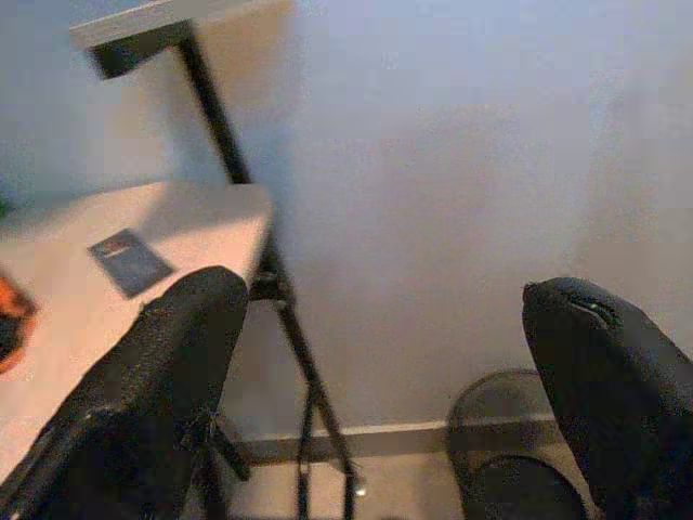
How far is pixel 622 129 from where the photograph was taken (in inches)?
19.28

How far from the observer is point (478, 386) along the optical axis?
30.26 inches

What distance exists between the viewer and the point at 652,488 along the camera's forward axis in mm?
63

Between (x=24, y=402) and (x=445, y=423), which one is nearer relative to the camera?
(x=24, y=402)

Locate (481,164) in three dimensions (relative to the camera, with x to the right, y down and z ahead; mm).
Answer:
(155, -114, 524)

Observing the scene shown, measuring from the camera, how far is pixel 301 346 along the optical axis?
0.634 m

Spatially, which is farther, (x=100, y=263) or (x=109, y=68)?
(x=100, y=263)

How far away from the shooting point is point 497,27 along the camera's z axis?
43.5 cm

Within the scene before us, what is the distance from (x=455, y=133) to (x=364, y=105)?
10.8 cm

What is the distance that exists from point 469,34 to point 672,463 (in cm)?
46.1

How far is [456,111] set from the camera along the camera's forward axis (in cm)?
48.7

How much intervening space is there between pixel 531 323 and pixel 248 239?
337 mm

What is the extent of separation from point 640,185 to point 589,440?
559 millimetres

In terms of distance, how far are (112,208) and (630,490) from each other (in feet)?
1.839

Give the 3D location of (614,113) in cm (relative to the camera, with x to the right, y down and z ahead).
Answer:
(28.7, -16.0, 48.0)

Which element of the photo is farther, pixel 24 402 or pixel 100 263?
pixel 100 263

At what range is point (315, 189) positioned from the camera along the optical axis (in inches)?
21.63

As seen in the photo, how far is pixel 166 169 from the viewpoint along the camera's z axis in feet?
1.739

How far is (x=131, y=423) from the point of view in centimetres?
6.0

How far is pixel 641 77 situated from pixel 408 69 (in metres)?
0.240

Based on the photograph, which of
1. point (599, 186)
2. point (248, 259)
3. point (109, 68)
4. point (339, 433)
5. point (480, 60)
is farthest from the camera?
point (339, 433)

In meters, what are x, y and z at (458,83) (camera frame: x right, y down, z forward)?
(0.115, -0.187, 0.469)

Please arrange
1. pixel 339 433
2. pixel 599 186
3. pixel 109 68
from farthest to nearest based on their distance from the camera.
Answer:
pixel 339 433 > pixel 599 186 > pixel 109 68
